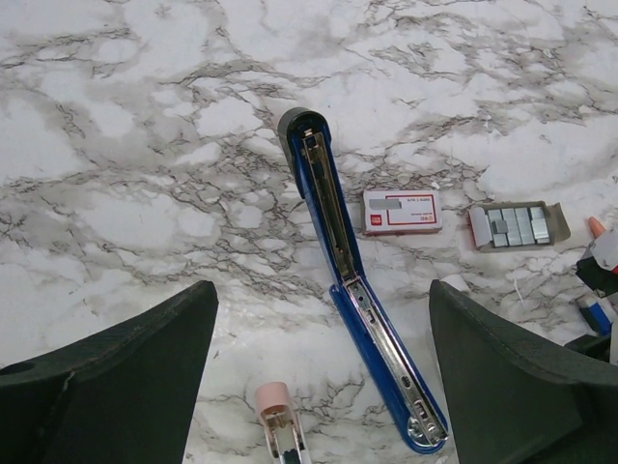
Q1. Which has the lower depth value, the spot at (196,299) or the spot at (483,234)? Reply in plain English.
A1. Should be the spot at (196,299).

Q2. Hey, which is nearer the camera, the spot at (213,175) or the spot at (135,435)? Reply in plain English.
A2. Going with the spot at (135,435).

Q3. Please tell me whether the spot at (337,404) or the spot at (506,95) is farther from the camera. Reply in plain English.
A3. The spot at (506,95), it's more distant.

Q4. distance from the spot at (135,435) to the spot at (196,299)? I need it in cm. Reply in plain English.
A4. I get 4.4 centimetres.

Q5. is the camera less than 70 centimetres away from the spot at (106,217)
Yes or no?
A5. yes

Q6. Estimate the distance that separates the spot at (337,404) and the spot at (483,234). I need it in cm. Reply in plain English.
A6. Just about 18.8 centimetres.

